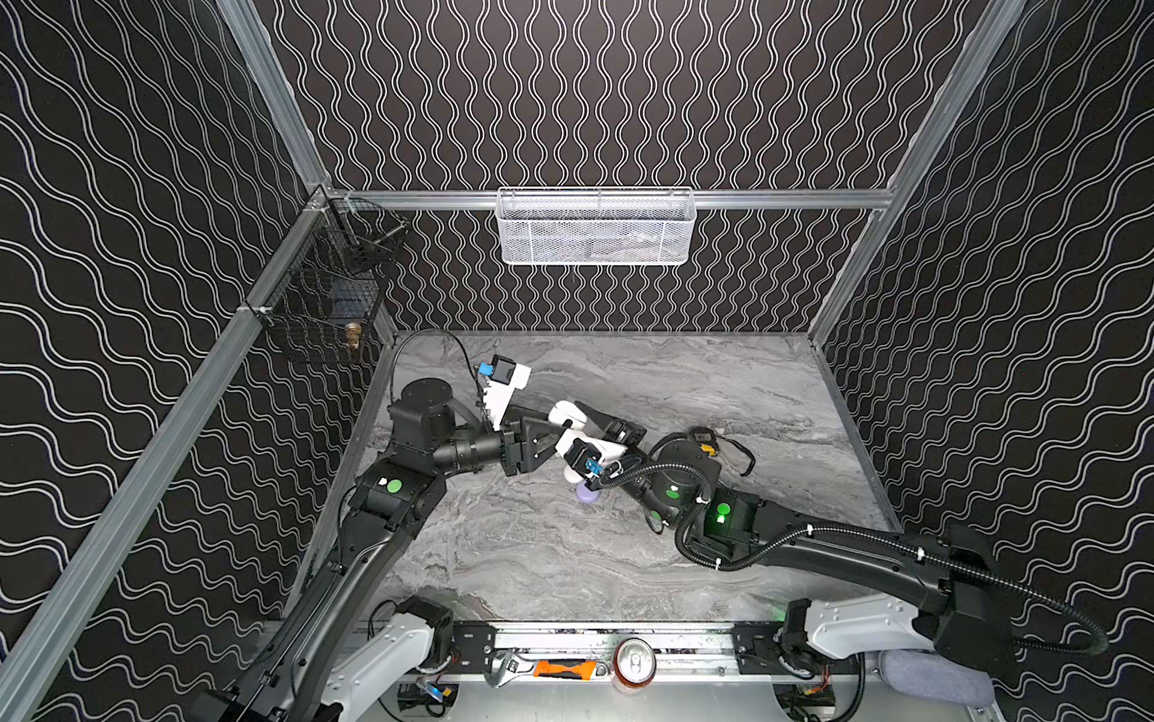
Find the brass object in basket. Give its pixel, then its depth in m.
(351, 330), 0.825 m
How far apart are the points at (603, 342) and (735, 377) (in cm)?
35.5
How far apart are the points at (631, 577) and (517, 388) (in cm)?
47.4
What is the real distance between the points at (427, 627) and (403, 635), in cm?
3.9
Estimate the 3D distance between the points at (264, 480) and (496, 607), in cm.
46.3
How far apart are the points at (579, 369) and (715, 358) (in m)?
0.359
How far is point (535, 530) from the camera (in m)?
0.891
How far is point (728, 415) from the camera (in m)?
1.067
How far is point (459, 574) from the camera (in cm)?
84.1
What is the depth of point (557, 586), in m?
0.830
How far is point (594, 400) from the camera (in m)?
1.101
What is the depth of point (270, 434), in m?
0.796
